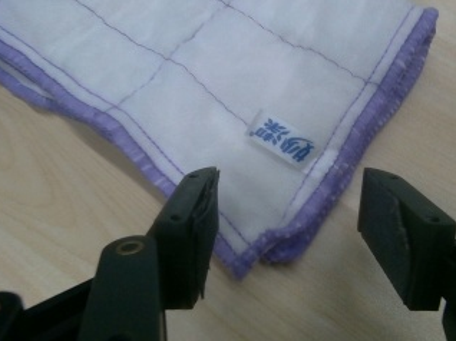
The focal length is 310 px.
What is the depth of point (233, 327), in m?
0.111
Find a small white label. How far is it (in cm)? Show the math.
Location: (283, 138)
Endpoints: (254, 122), (311, 157)
Apparent size = √((311 - 254)² + (157 - 122)²) = 67 px
True size ≈ 3.0 cm
Distance = focal length · true size / apparent size = 310 · 3.0 / 67 = 13.9 cm
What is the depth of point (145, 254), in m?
0.062
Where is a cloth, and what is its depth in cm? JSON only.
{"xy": [230, 83], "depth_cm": 14.7}
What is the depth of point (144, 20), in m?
0.166
